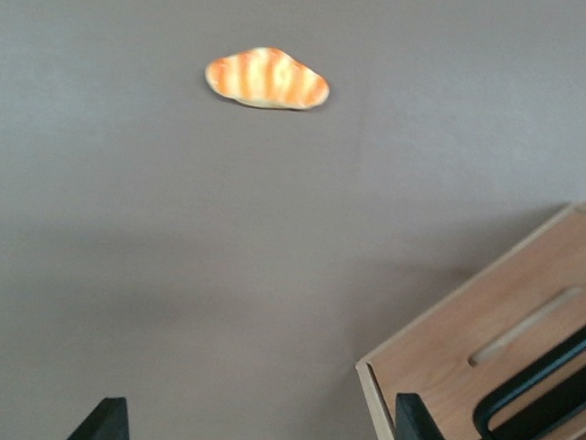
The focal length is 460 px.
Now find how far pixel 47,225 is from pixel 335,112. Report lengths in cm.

The distance is about 37.4 centimetres.

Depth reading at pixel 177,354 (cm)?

Looks like 56.6 centimetres.

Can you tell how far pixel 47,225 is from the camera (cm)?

Estimated at 55.0 centimetres.

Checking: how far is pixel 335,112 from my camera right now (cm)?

53.6 centimetres.

